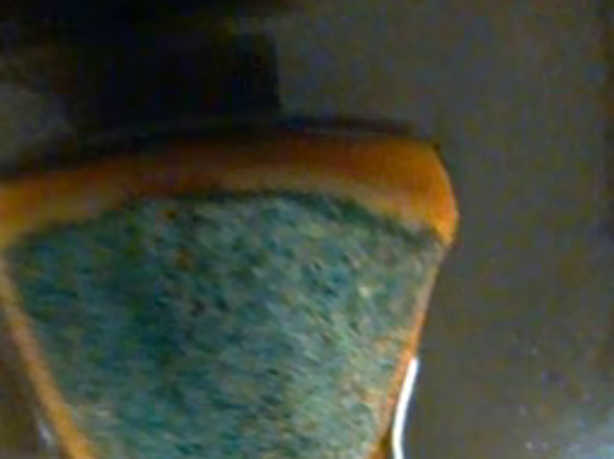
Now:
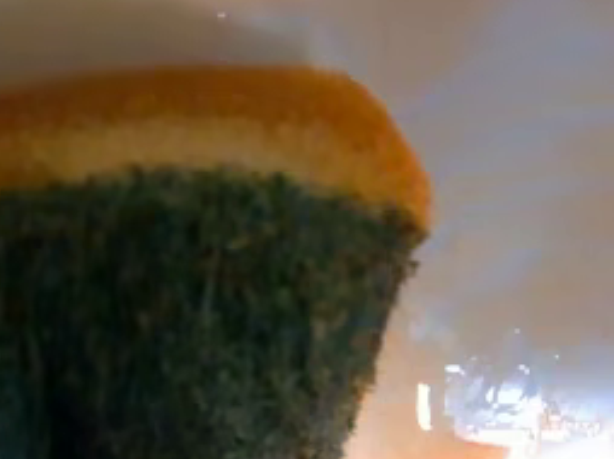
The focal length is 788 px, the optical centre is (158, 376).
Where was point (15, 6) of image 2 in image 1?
out of view
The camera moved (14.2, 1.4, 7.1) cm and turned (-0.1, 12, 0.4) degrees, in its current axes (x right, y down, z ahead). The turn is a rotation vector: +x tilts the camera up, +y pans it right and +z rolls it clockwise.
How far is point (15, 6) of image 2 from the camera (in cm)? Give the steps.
Match in image 1: out of view, so can't triangulate
Depth: about 6.8 cm
